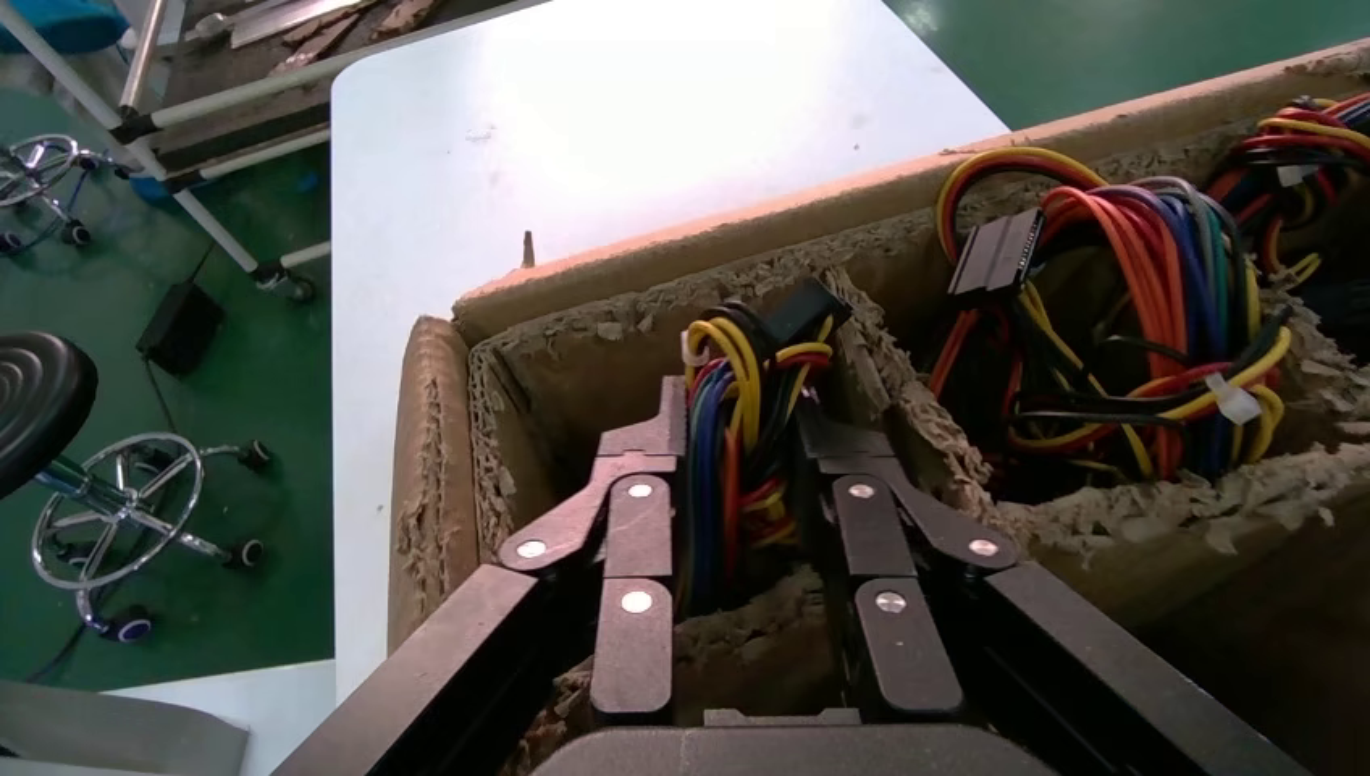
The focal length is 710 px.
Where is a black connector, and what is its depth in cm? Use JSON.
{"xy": [1000, 243], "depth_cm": 15.6}
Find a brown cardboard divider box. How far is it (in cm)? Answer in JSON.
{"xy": [535, 372], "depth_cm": 18.3}
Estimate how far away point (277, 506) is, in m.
1.390
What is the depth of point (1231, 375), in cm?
12.3
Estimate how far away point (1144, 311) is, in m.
0.134
